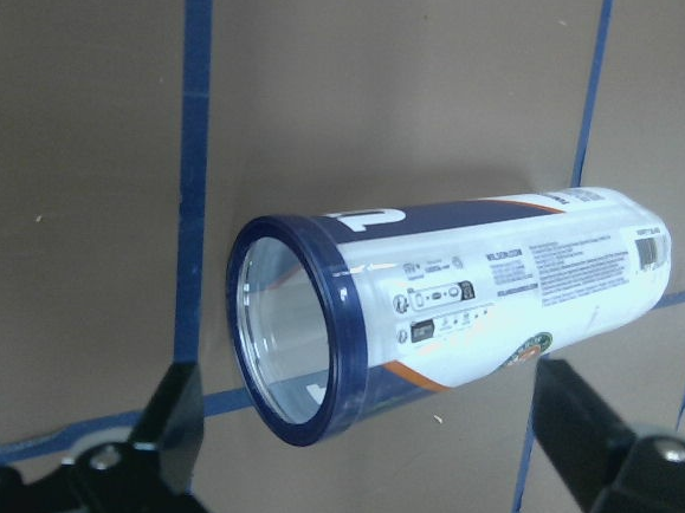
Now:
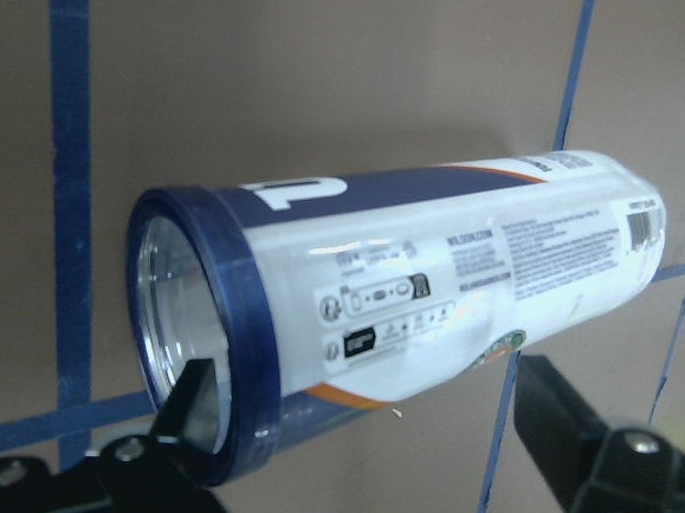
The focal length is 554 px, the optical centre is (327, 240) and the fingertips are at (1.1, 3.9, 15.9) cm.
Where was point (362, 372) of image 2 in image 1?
[424, 355]
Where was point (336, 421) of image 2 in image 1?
[404, 398]
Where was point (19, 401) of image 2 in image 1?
[144, 393]
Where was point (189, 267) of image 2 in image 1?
[274, 281]
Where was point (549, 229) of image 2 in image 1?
[568, 250]
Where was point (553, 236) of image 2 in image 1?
[571, 256]
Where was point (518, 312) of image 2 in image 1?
[545, 316]
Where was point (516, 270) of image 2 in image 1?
[542, 281]
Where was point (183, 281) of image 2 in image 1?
[268, 293]
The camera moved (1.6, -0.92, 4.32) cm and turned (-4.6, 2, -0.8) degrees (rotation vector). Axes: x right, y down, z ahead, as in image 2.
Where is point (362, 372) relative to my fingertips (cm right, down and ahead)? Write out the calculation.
Same point in image 1: (424, 355)
Lens distortion: small
Without the rotation = (424, 355) rotated by (4.6, -2, 0.8) degrees = (402, 310)
Disparity in y = 310 - 372 = -62 px
Pixels from centre = 310 - 240 = 70 px
Depth = (focal length * move down - pixels from centre * move ahead) / disparity = (554 * (-0.92) - 70 * 4.32) / (-62) = (-509.68 - 302.4) / (-62) = -812.08 / (-62) = 13.1 cm
Right of the camera = (x - centre x) * depth / focal length = (362 - 327) * 13.1 / 554 = 0.8 cm
Down from the camera = (y - centre y) * depth / focal length = (372 - 240) * 13.1 / 554 = 3.1 cm
From the fingertips = (right, down, depth) - fingertips = (0.8, 3.1, 13.1) - (1.1, 3.9, 15.9) = (-0.3, -0.8, -2.8) cm
Between the fingers? maybe
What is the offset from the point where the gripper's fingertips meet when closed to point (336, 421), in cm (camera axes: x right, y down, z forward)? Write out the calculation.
Same point in image 1: (404, 398)
Lens distortion: small
Without the rotation = (404, 398) rotated by (4.6, -2, 0.8) degrees = (381, 351)
Disparity in y = 351 - 421 = -70 px
Pixels from centre = 351 - 240 = 111 px
Depth = (focal length * move down - pixels from centre * move ahead) / disparity = (554 * (-0.92) - 111 * 4.32) / (-70) = (-509.68 - 479.52) / (-70) = -989.2 / (-70) = 14.1 cm
Right of the camera = (x - centre x) * depth / focal length = (336 - 327) * 14.1 / 554 = 0.2 cm
Down from the camera = (y - centre y) * depth / focal length = (421 - 240) * 14.1 / 554 = 4.6 cm
From the fingertips = (right, down, depth) - fingertips = (0.2, 4.6, 14.1) - (1.1, 3.9, 15.9) = (-0.9, 0.7, -1.8) cm
Between the fingers? yes
